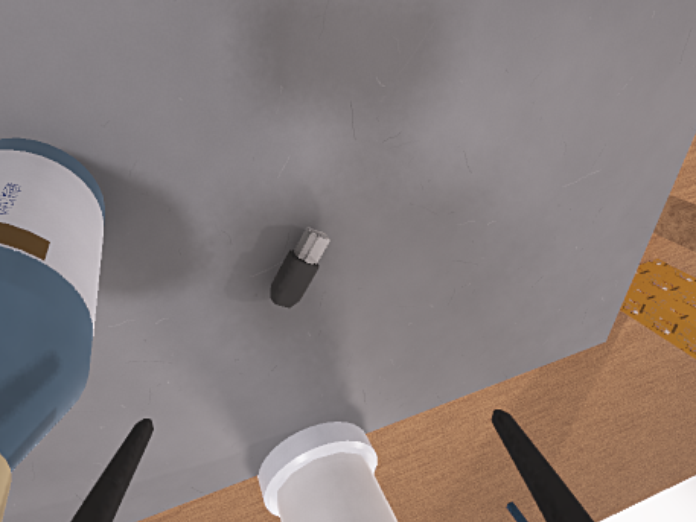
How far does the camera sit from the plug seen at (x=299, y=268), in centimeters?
roughly 20.8 centimeters
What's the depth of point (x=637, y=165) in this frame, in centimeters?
roughly 29.4 centimeters
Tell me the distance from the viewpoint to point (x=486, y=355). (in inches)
roughly 13.4 inches
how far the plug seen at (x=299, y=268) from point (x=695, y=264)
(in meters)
roughly 2.672 meters
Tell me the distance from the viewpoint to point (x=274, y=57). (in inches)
roughly 6.6 inches
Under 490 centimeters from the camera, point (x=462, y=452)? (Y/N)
Y
